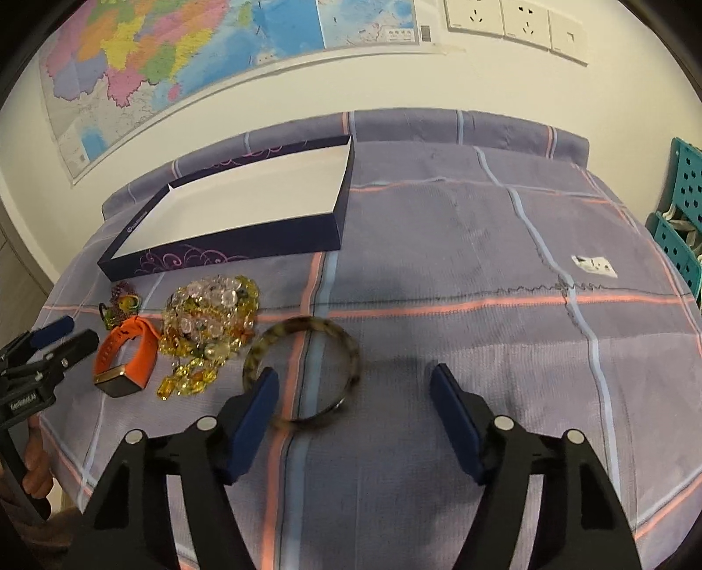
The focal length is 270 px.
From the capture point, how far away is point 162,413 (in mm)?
124

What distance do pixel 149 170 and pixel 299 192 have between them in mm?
444

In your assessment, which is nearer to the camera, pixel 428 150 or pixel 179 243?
pixel 179 243

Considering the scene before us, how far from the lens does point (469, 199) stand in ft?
0.685

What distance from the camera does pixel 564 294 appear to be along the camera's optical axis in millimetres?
133

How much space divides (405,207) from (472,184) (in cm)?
8.1

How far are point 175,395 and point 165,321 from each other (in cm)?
5.2

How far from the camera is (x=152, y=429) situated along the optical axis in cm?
11.7

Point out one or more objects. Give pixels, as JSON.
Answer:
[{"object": "mottled brown bangle", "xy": [302, 373]}, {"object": "orange wristband", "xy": [130, 356]}]

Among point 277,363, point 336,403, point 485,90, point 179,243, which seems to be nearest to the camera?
point 336,403

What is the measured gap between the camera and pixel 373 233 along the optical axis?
0.646ft

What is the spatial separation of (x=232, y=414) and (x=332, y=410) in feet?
0.167

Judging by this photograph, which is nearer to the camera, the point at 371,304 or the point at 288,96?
the point at 371,304

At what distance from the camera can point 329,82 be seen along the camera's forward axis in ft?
0.977

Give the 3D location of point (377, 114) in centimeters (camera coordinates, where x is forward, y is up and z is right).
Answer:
(32.2, 27.8, 3.6)

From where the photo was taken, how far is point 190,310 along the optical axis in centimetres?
15.6

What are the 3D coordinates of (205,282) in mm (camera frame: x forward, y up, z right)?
(168, 15, -103)

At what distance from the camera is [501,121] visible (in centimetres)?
29.4
